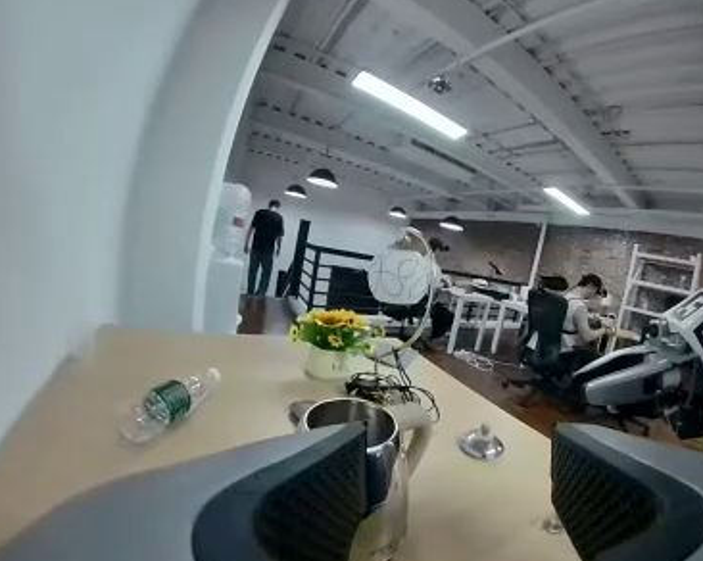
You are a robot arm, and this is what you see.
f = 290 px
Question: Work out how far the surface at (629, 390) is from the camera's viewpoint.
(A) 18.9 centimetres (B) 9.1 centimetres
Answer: (A)

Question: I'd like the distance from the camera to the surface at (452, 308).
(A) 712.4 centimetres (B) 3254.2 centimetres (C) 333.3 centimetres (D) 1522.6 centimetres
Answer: (C)

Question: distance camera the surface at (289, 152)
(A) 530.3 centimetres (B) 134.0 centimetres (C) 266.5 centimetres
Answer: (A)

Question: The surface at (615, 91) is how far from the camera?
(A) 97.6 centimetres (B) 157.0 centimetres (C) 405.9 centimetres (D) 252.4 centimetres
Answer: (B)

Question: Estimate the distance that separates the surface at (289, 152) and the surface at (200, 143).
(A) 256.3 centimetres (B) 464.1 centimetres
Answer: (B)

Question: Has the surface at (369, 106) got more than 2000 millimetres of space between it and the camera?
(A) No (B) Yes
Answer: (B)

